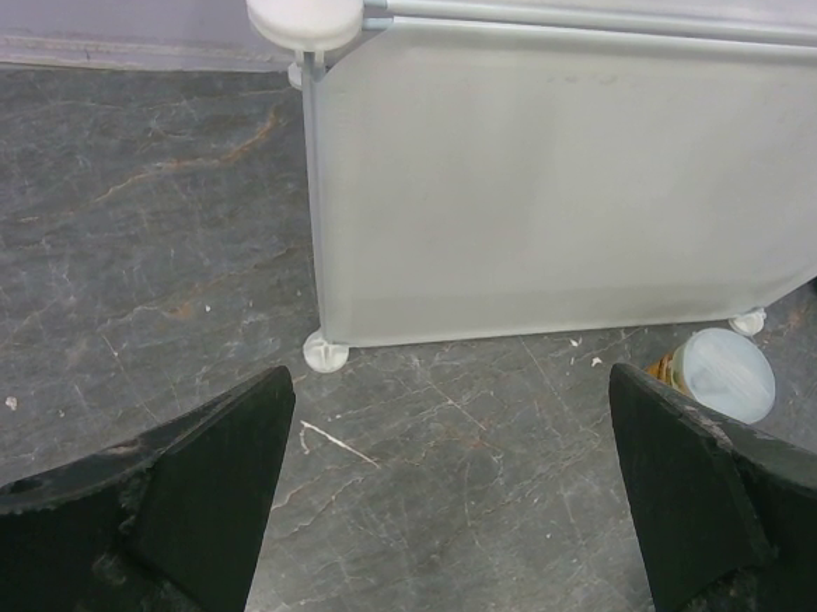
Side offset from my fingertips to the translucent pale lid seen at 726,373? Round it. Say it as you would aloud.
Eight inches to the right.
